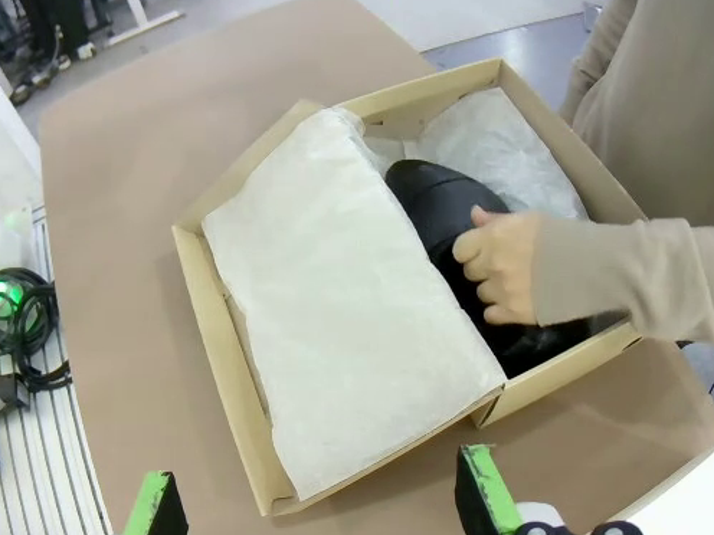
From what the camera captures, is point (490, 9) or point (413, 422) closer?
point (413, 422)

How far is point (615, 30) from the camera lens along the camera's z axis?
498mm

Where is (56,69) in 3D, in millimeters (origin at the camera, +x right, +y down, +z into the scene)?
(-1840, -1278, 2758)

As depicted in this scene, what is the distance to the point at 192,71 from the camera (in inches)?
32.88

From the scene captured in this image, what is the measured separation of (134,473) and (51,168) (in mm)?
587

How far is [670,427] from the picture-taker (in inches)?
16.55

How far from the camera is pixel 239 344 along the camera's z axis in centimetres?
52.7

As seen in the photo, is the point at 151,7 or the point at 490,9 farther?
the point at 151,7

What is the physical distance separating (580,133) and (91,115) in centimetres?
80.7

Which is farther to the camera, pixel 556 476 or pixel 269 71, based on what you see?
pixel 269 71

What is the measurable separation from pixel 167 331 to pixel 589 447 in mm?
455

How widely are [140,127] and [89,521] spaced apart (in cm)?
60.6

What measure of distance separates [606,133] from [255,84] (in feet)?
1.669

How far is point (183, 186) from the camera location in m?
0.679

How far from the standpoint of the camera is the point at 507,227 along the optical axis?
0.376 meters

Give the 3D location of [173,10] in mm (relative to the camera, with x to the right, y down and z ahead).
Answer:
(-1065, -1565, 2773)

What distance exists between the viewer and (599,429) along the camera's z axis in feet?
1.435

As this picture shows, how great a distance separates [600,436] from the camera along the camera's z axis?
1.421 ft

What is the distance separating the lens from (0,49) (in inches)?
111.56

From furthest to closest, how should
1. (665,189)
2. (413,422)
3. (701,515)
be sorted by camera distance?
(665,189), (413,422), (701,515)

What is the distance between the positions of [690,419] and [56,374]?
2.671 feet

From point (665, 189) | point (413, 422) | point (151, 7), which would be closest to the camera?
point (413, 422)

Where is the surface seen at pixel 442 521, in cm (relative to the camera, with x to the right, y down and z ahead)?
(7.5, 21.0, 39.9)
